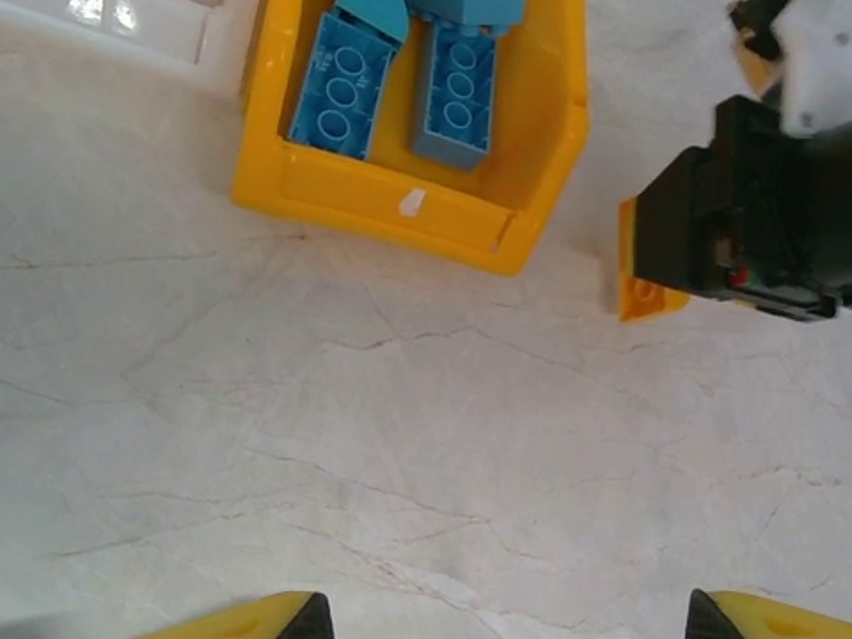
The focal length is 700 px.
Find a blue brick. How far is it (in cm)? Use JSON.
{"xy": [457, 66], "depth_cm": 31.2}
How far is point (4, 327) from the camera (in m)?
0.231
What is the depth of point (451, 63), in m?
0.312
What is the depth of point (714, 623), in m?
0.082
